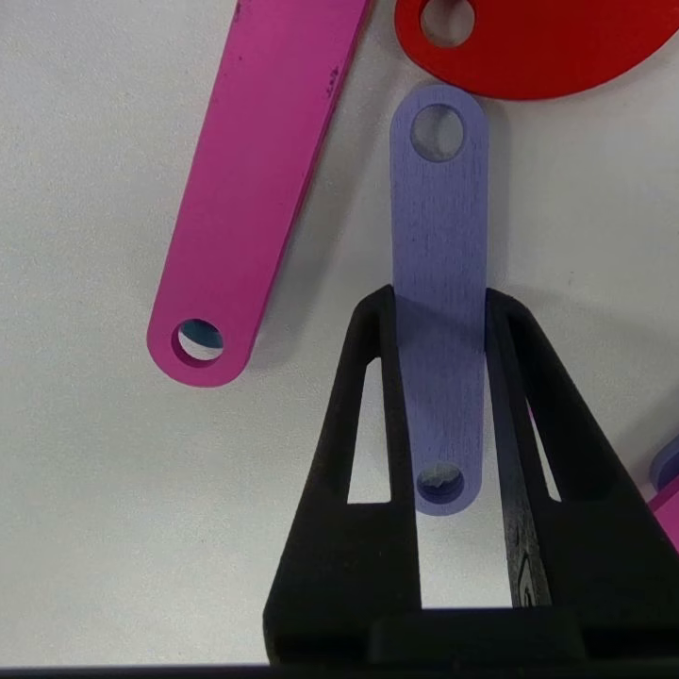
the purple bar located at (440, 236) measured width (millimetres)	17
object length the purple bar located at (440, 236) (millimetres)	85
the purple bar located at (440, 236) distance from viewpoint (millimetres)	112
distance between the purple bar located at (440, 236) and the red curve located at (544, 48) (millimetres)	37
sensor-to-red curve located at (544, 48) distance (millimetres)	105
